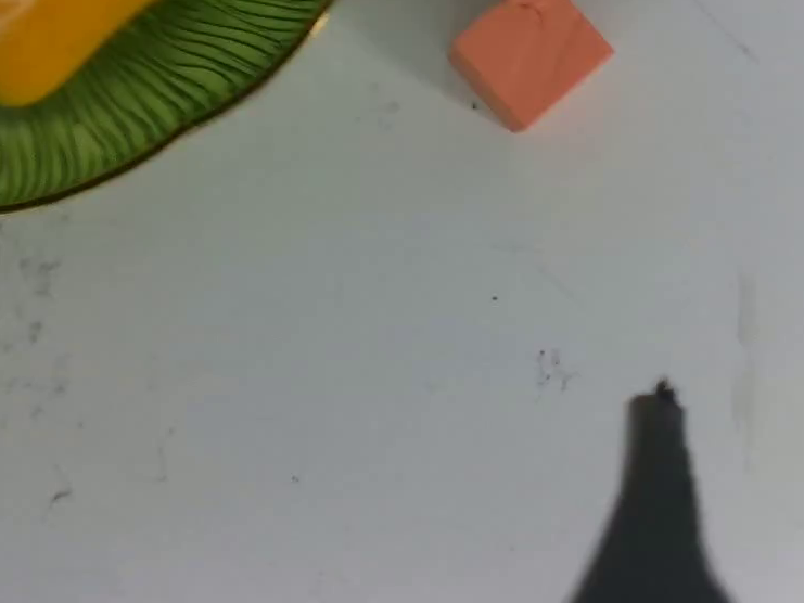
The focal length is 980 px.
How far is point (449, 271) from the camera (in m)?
0.325
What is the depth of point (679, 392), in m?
0.329
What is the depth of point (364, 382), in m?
0.323
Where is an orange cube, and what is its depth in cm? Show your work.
Position in the image: (530, 49)
Edge pixels: (491, 7), (566, 95)
Size in the image = √((566 − 491)² + (95 − 7)²) = 116 px
Actual size ≈ 3.4 cm
Depth = focal length × actual size / size in the image = 980 × 3.4 / 116 = 28.7 cm
